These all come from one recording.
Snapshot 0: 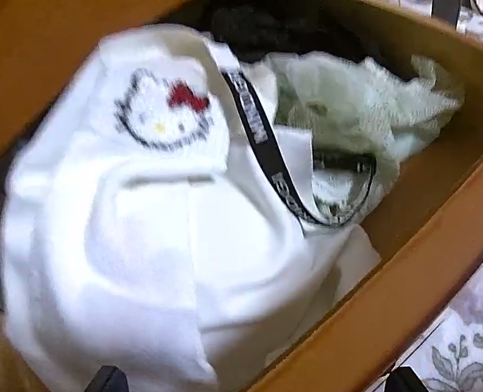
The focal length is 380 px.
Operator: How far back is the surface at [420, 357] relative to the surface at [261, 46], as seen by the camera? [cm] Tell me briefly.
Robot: Depth difference is 5 centimeters.
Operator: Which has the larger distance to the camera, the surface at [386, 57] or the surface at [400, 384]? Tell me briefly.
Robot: The surface at [386, 57] is further away.
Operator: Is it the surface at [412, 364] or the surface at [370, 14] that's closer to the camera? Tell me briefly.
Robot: The surface at [370, 14], by the look of it.
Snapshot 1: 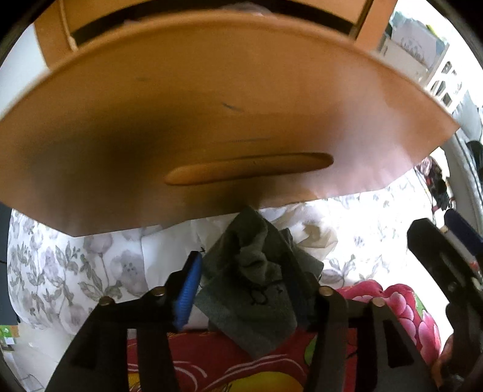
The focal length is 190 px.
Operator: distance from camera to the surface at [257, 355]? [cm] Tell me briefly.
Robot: Around 10 centimeters.
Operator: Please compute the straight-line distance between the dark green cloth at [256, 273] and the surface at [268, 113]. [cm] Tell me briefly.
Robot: Best guess: 10 centimeters.
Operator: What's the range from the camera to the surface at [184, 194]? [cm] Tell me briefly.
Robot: 11 centimeters or so.
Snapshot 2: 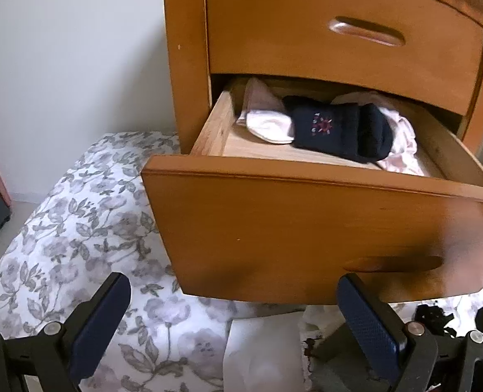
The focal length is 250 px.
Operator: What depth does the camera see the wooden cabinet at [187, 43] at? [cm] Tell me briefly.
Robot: It's 25 centimeters away.
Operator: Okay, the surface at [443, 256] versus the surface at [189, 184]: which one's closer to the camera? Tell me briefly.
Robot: Closer: the surface at [189, 184]
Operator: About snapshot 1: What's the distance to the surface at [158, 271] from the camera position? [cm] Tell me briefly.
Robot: It's about 22 centimeters away.
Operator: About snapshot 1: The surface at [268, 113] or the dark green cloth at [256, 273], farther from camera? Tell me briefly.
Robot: The dark green cloth at [256, 273] is farther.
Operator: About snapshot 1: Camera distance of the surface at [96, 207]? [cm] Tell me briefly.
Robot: Somewhere near 9 centimeters.
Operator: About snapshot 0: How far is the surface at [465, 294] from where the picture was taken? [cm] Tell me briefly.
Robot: Roughly 32 centimeters.
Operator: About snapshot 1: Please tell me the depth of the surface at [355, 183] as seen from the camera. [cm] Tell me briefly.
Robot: It's roughly 15 centimeters from the lens.
